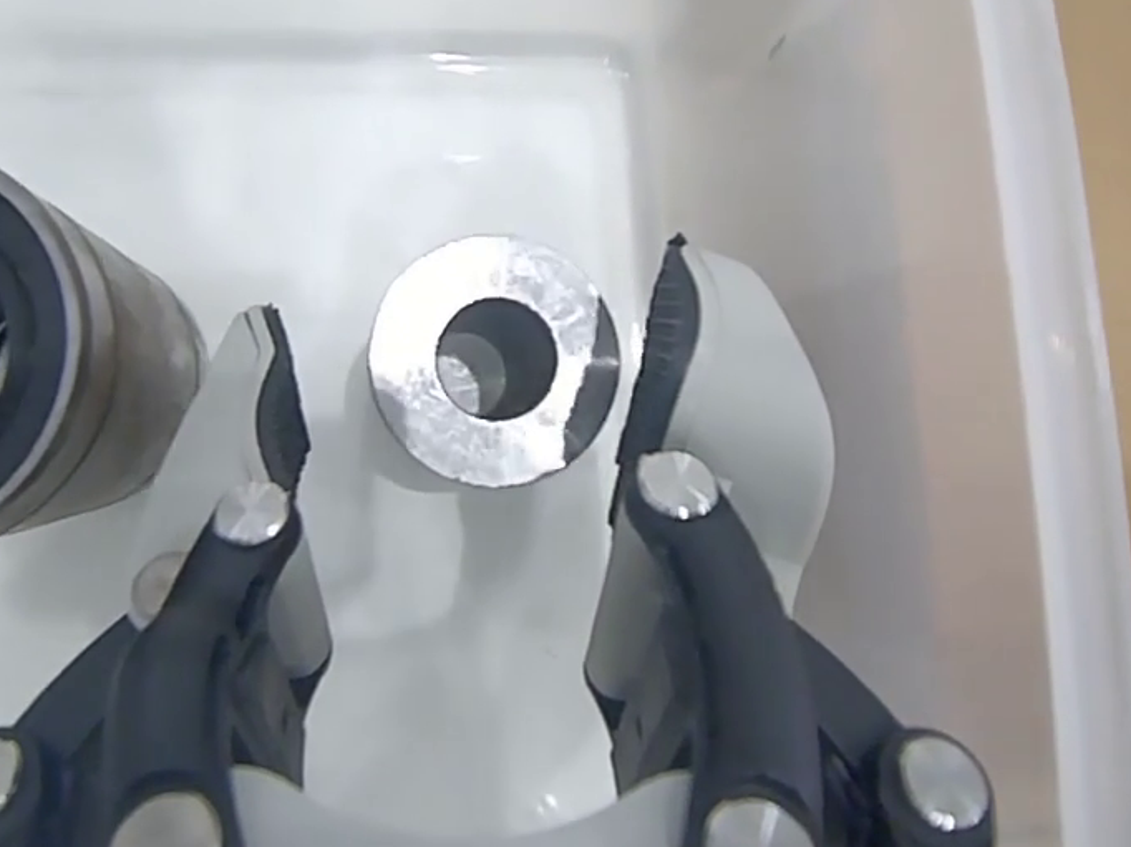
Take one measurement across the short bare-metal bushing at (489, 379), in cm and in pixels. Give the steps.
Real span ~ 3.8 cm
Edge pixels: (461, 484), (526, 242)
Apparent span = sqrt((526 - 461)**2 + (484 - 242)**2) = 251 px
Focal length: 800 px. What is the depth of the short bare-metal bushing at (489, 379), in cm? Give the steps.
Distance = focal length * real span / apparent span = 800 * 3.8 / 251 = 12.1 cm
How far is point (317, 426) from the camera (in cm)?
16.7
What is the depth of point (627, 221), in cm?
18.1
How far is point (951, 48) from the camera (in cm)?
9.1
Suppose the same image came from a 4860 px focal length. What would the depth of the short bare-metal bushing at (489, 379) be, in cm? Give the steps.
Distance = focal length * real span / apparent span = 4860 * 3.8 / 251 = 73.6 cm
